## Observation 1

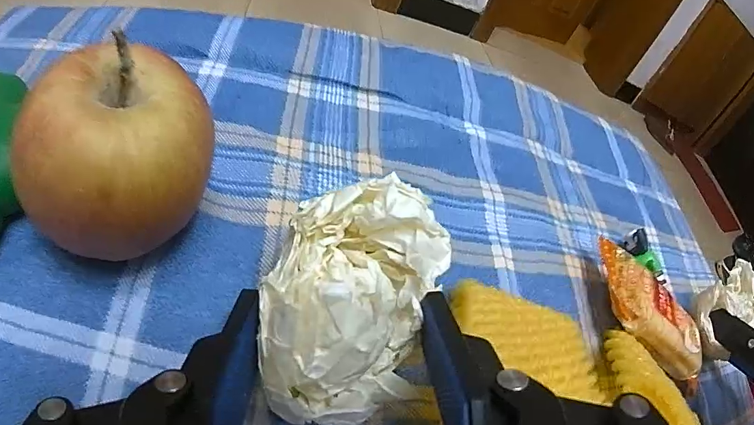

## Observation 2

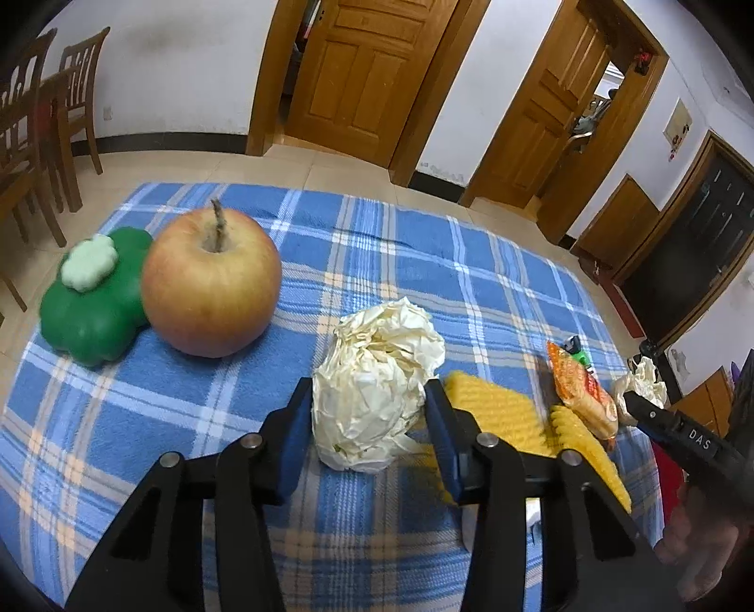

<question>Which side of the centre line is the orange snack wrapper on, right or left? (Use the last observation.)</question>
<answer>right</answer>
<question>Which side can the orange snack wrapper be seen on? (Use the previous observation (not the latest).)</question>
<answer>right</answer>
